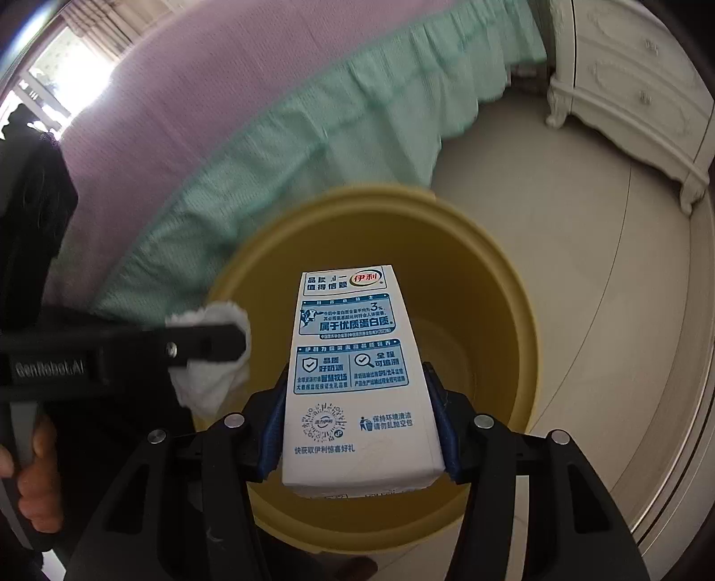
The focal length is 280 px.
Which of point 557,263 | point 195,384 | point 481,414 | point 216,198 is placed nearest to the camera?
point 481,414

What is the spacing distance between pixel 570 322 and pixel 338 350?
0.427 m

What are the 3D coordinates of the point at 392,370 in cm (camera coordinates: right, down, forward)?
(1.3, 2.4, 9.3)

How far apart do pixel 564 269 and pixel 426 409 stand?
17.95 inches

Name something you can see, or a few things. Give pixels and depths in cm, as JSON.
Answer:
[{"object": "tiled floor", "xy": [558, 233], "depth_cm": 39.4}, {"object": "milk carton", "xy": [352, 358], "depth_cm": 9.9}]

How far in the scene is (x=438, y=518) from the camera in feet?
0.411

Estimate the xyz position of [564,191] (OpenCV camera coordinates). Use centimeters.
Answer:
(42.9, -22.5, 41.0)

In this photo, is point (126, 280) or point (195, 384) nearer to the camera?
point (195, 384)

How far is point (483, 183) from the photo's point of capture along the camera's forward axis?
0.482 m

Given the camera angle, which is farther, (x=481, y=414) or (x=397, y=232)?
(x=397, y=232)

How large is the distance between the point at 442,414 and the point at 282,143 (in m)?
0.264

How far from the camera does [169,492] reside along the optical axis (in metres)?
0.045

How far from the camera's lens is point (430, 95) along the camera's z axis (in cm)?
30.6

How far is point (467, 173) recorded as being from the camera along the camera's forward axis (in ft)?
1.645

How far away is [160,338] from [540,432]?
0.450 m

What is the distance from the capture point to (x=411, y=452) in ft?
0.229

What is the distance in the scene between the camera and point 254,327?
283 millimetres

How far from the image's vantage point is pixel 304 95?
0.210 meters
